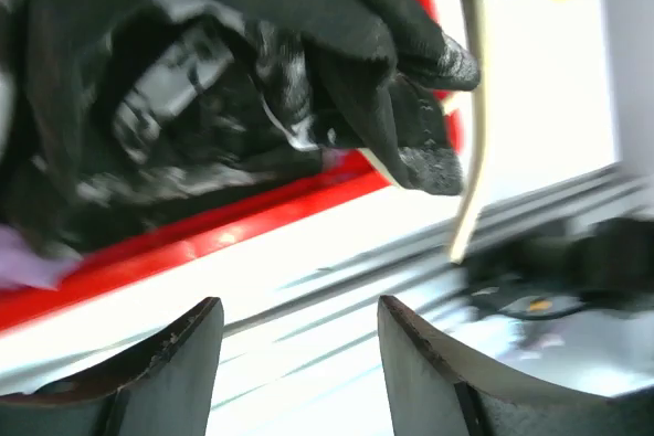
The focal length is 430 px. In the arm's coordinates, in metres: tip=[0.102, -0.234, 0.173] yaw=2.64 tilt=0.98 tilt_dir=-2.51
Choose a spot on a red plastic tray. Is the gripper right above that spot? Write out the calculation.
Red plastic tray: pixel (201, 235)
Where the gripper would land: (168, 266)
Error right in the image ≈ 0.002 m
Error up in the image ≈ 0.022 m
Image right, in the arm's axes = (cos(yaw), sin(yaw)) = (cos(2.64), sin(2.64)) = (-0.877, 0.481)
Image up, in the arm's axes = (-sin(yaw), cos(yaw)) = (-0.481, -0.877)
Move = error right × image right + error up × image up = 0.002 × (-0.877, 0.481) + 0.022 × (-0.481, -0.877) = (-0.012, -0.018) m
Goal = tip + move = (0.102, -0.234) + (-0.012, -0.018) = (0.090, -0.252) m
Distance to move = √((-0.012)² + (-0.018)²) = 0.022 m
Lined up (within 0.02 m)? 0.022 ≥ 0.02, so no
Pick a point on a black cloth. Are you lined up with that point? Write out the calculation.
Black cloth: pixel (302, 62)
Where the gripper would land: (168, 266)
Error right in the image ≈ 0.001 m
Error up in the image ≈ 0.080 m
Image right, in the arm's axes = (cos(yaw), sin(yaw)) = (cos(2.64), sin(2.64)) = (-0.877, 0.481)
Image up, in the arm's axes = (-sin(yaw), cos(yaw)) = (-0.481, -0.877)
Move = error right × image right + error up × image up = 0.001 × (-0.877, 0.481) + 0.080 × (-0.481, -0.877) = (-0.039, -0.070) m
Goal = tip + move = (0.102, -0.234) + (-0.039, -0.070) = (0.063, -0.304) m
Distance to move = √((-0.039)² + (-0.070)²) = 0.080 m
Lined up (within 0.02 m)? 0.080 ≥ 0.02, so no
